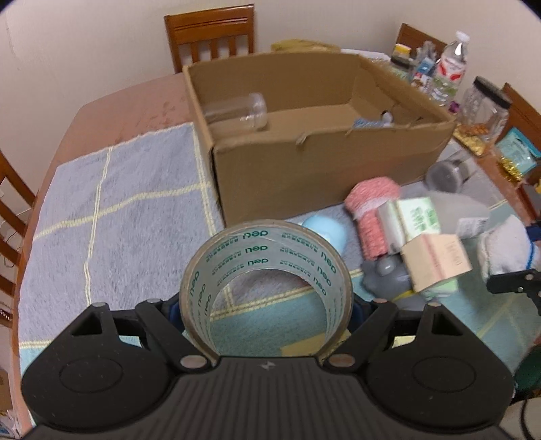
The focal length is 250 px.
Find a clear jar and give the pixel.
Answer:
(237, 110)

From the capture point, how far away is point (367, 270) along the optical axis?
20.9cm

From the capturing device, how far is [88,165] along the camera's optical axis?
0.313 meters

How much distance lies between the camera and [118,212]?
0.259m

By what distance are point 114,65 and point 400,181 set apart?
1.182m

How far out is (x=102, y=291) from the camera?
7.98 inches

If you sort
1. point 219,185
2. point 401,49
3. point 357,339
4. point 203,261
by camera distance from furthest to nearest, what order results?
point 401,49
point 219,185
point 203,261
point 357,339

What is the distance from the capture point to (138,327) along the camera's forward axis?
86mm

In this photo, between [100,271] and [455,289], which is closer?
[455,289]

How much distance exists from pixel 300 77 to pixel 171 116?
227 millimetres

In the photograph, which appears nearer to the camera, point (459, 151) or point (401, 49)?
point (459, 151)

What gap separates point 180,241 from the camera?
0.239 m

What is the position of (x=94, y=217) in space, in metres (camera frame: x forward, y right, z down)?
(0.255, -0.213, -0.013)

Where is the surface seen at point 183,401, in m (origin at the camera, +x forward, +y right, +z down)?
(0.043, -0.018, 0.038)

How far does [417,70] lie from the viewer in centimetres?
41.9

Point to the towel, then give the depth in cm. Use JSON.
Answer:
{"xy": [118, 203], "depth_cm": 26.6}

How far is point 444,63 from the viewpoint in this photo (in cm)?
33.6

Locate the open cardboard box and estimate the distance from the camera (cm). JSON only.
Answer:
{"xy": [304, 169], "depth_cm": 19.8}

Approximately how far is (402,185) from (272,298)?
22.4 centimetres

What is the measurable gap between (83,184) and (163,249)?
194 millimetres
